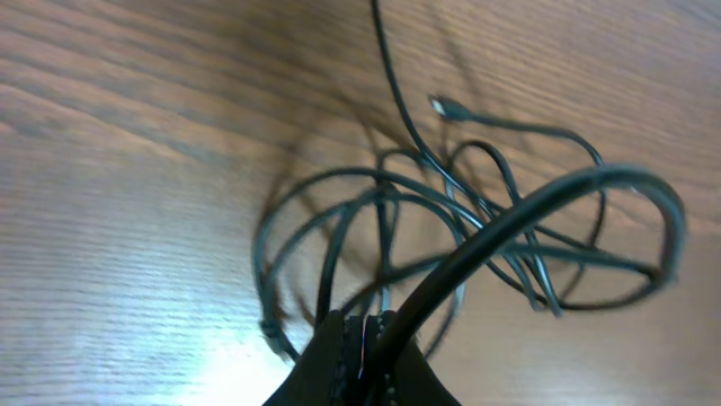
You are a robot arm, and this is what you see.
* **point (88, 93) depth estimate:** 17.7 centimeters.
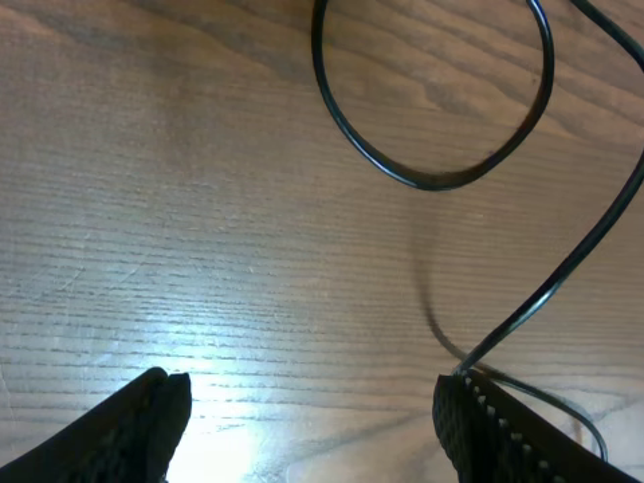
* **point (540, 46) depth estimate:** 24.1 centimeters.
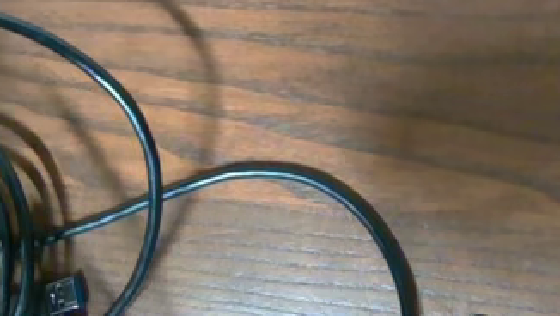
* **point (275, 117) depth estimate:** 20.0 centimeters.
